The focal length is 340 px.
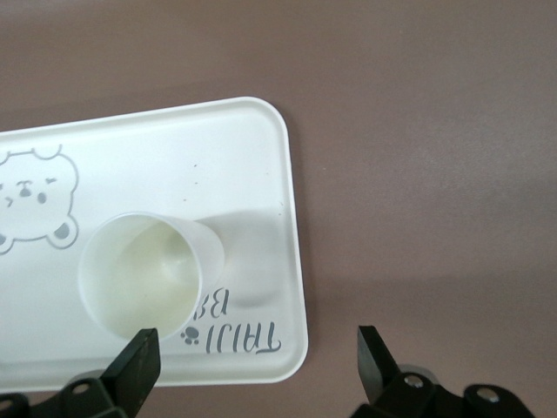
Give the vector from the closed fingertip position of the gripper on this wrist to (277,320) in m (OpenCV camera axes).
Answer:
(0.008, 0.028, 0.103)

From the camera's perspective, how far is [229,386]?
27.6 centimetres

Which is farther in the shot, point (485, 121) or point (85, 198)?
point (85, 198)

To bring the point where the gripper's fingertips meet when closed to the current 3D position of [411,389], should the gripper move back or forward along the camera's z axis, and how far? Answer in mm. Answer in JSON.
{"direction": "back", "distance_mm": 64}

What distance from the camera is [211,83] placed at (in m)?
0.274

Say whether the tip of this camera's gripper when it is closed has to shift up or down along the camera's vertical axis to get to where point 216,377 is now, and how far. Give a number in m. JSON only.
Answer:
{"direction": "down", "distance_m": 0.074}

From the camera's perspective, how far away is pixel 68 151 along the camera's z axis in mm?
288

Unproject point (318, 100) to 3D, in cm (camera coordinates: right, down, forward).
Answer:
(3.0, -8.6, 26.3)

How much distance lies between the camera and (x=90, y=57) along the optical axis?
0.286m

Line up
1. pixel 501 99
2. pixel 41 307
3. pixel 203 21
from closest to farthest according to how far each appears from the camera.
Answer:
1. pixel 501 99
2. pixel 203 21
3. pixel 41 307

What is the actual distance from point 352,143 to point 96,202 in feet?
0.718

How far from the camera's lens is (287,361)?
0.263m

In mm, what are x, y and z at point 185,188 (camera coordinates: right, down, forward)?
(-77, -18, 275)

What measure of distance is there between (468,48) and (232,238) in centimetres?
23.0

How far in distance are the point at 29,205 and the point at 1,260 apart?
58 millimetres

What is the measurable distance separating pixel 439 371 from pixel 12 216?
0.380 metres

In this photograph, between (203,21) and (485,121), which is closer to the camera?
(485,121)

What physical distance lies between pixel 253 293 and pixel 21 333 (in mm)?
216

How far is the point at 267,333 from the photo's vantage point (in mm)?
268

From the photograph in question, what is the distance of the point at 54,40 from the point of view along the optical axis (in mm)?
290

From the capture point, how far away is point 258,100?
25.5 cm

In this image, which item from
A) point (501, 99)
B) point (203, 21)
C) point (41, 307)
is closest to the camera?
point (501, 99)

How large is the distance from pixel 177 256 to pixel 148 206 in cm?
4.9

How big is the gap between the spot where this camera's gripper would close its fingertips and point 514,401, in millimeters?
104

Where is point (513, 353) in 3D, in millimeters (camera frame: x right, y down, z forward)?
(173, 106, 248)

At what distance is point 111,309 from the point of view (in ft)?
0.677
